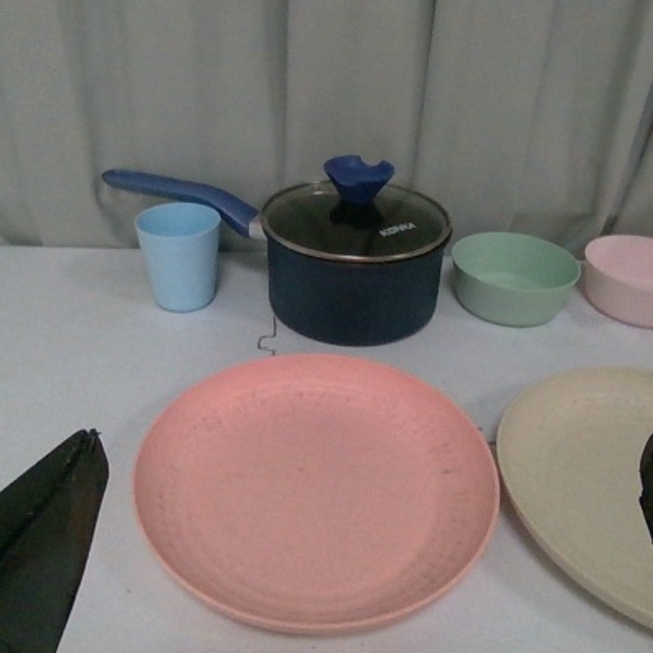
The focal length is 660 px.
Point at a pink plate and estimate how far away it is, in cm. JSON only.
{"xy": [315, 488], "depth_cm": 43.3}
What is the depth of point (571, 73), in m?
0.60
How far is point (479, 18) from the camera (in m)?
0.56
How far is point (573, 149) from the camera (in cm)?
64.0
